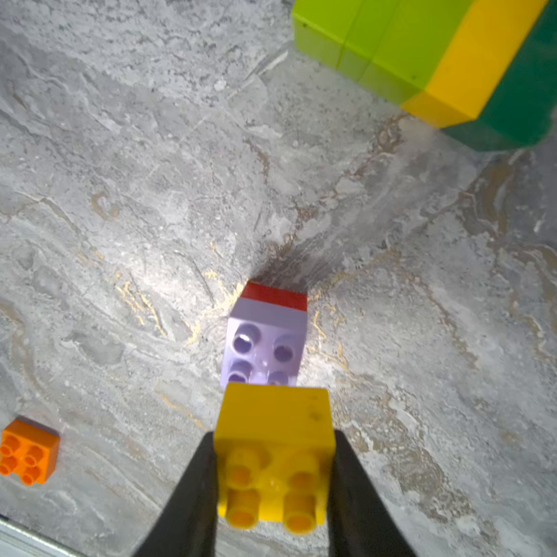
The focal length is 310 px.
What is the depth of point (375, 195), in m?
0.14
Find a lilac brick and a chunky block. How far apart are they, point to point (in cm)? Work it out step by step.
Lilac brick: at (267, 327), depth ≈ 12.2 cm
Chunky block: at (273, 437), depth ≈ 8.0 cm
Offset in the image plane ≈ 2.0 cm
Depth offset = 12.2 - 8.0 = 4.2 cm
Total distance = sqrt(offset in the image plane^2 + depth offset^2) = sqrt(2.0^2 + 4.2^2) = 4.7 cm
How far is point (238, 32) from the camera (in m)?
0.13
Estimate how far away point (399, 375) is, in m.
0.17
